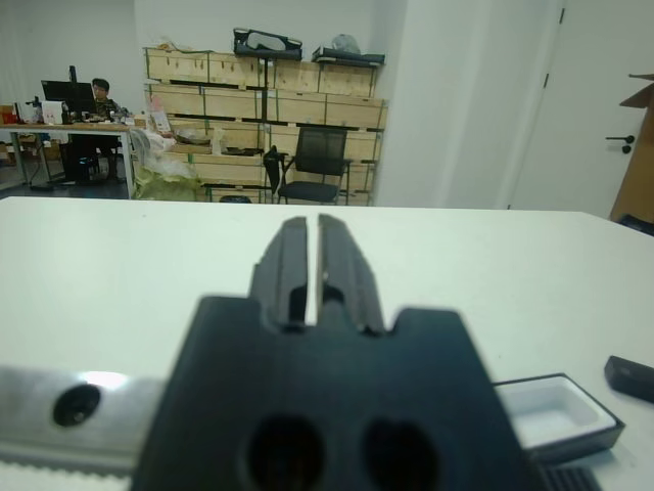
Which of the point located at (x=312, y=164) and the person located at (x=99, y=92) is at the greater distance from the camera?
The person.
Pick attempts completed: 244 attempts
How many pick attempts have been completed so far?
244 attempts
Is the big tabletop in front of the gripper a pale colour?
Yes, the big tabletop is white.
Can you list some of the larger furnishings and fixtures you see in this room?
Tables, a chair, wooden crates, a door
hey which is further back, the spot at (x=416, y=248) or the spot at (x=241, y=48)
The spot at (x=241, y=48).
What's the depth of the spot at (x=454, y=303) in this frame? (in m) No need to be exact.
0.3 m.
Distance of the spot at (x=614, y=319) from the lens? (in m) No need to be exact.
0.3 m.
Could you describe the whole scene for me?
A dark gripper points out over a large white table, with a small open box and a dark object to the right. Behind the table are a dark chair and a stack of pale wooden crates against the wall. A person sits at a cluttered desk in the background on the left, and there is a white door on the right.
